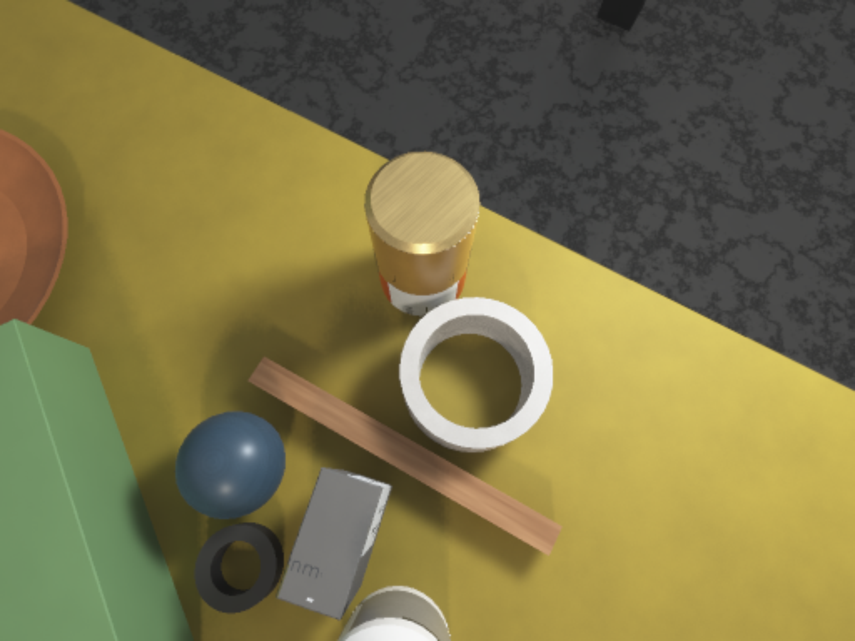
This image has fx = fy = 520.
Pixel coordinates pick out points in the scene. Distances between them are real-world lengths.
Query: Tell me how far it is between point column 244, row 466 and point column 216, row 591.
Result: 8.9 centimeters
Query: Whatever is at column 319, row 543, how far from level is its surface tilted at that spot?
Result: 0°
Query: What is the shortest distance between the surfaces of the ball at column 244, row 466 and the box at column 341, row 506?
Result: 3.3 centimeters
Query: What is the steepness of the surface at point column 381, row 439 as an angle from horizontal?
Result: 0°
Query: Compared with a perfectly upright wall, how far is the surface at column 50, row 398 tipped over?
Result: 0°
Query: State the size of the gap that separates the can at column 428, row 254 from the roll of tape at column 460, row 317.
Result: 0.8 centimeters
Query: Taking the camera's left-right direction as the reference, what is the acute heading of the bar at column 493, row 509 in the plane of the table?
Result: 29°
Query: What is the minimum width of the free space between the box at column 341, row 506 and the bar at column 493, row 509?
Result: 1.2 centimeters
